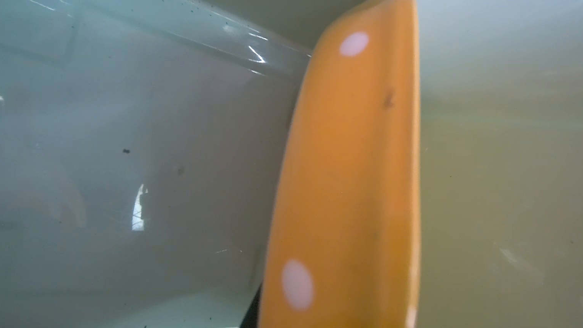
The yellow scalloped plate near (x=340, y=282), left or right of the fingertips, and how much? In meters, please. No need to be exact. Answer: Something like 0.01 metres right.
